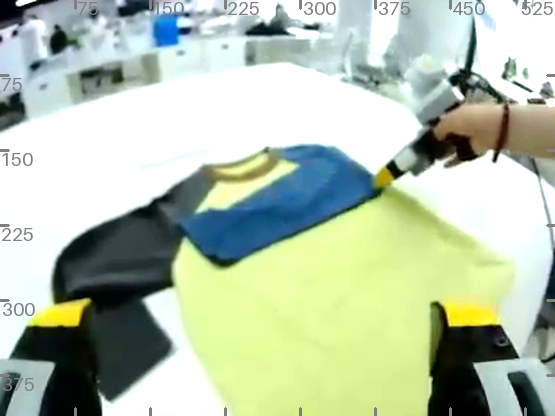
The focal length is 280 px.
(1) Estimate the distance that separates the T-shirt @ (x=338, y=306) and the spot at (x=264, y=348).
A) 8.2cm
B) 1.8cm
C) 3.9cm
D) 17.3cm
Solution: A
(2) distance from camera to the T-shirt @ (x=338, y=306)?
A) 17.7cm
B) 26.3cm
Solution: B
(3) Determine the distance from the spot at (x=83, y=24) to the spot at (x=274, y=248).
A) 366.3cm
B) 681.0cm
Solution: B
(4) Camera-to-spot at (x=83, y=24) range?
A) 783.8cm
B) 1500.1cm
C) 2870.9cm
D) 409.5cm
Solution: D
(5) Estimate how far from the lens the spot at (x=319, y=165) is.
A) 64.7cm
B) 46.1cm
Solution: B
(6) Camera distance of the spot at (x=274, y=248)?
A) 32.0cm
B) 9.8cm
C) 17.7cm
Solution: A
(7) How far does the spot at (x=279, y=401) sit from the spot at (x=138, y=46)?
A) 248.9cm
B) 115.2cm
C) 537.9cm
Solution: A
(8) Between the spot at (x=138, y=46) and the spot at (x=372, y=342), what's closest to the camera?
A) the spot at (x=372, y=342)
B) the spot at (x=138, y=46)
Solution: A
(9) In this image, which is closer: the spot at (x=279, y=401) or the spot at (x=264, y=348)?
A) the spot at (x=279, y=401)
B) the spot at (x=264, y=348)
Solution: A
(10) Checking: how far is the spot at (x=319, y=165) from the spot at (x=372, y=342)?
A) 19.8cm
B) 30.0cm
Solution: B
